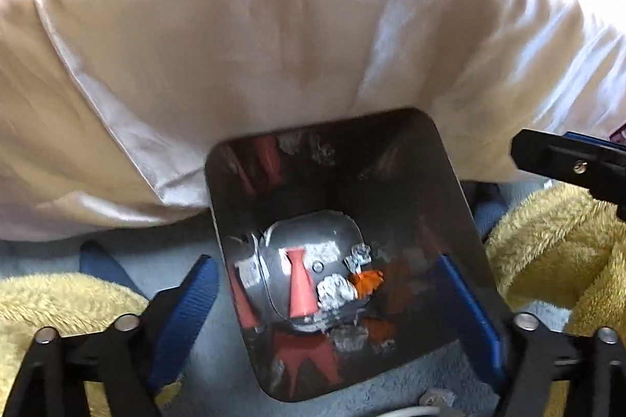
Input: Please say whether the crumpled foil wad located at (336, 290) is narrow enough for gripper fingers that open to 0.9 inches.
Output: no
Input: Is the orange scrap located at (366, 282) down or up from the glossy black bin located at (410, 162), going by the image?
Output: down
Input: left or right: which way must the glossy black bin located at (410, 162) shift to be centred horizontally in the frame?
Output: left
Input: What displacement of the orange scrap located at (366, 282), in camera-frame left/right, up/down and forward/back, would make it coincide with the crumpled foil wad located at (336, 290)? I need it in inches.
Output: left by 1.6 inches, then down by 0.5 inches, then forward by 0.1 inches
